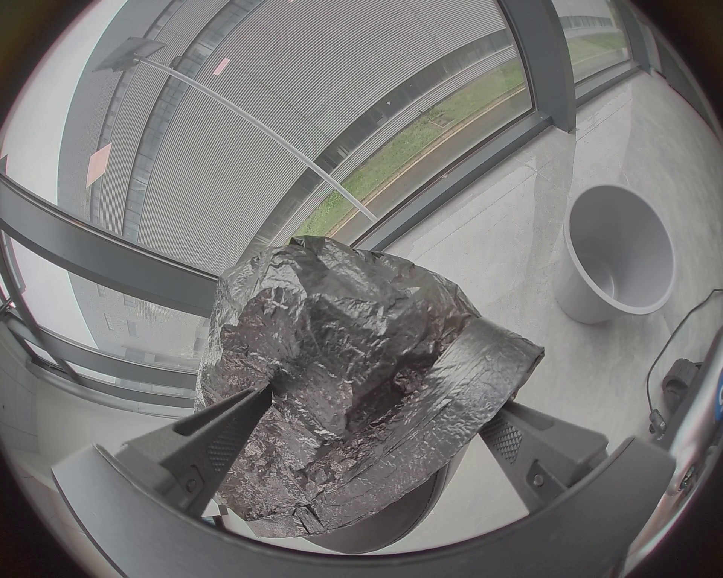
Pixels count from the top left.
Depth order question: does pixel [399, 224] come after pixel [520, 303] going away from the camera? Yes.
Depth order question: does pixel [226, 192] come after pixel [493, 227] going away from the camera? No.
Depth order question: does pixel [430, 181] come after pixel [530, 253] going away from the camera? Yes.
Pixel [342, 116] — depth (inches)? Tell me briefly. The depth is 15.2 inches.
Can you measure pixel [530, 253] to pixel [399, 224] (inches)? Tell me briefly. It's about 16.9 inches.
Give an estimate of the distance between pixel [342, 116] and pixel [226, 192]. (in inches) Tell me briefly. They're about 14.4 inches apart.
